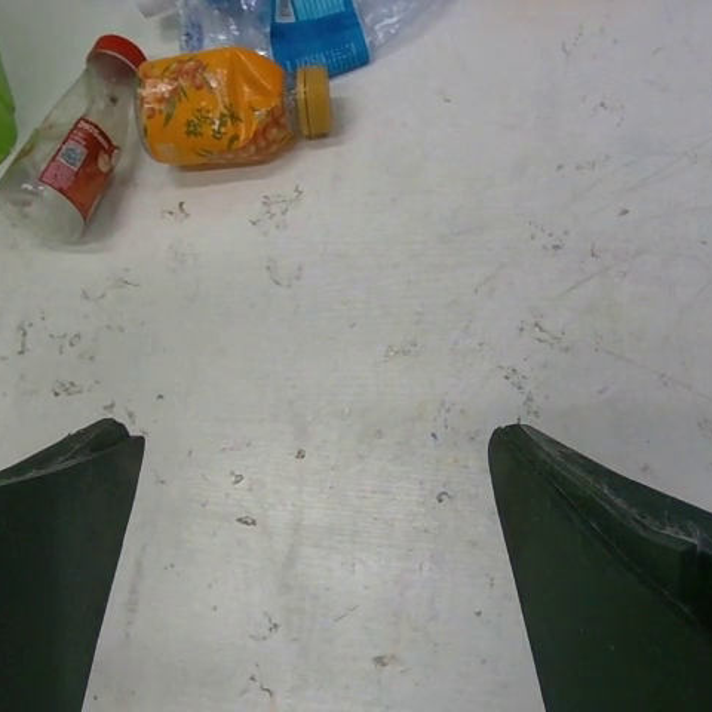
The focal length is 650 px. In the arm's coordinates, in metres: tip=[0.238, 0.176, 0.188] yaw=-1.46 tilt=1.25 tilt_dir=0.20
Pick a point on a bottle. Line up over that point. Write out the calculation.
Bottle: pixel (55, 178)
Spot straight below the gripper: (412, 525)
Error right in the image ≈ -0.198 m
Error up in the image ≈ 0.202 m
Image right, in the arm's axes = (cos(yaw), sin(yaw)) = (cos(-1.46), sin(-1.46)) = (0.111, -0.994)
Image up, in the arm's axes = (-sin(yaw), cos(yaw)) = (0.994, 0.111)
Move = error right × image right + error up × image up = -0.198 × (0.111, -0.994) + 0.202 × (0.994, 0.111) = (0.179, 0.219) m
Goal = tip + move = (0.238, 0.176) + (0.179, 0.219) = (0.417, 0.395) m
Distance to move = √(0.179² + 0.219²) = 0.283 m
Lined up before the move (within 0.02 m)? 0.283 ≥ 0.02, so no
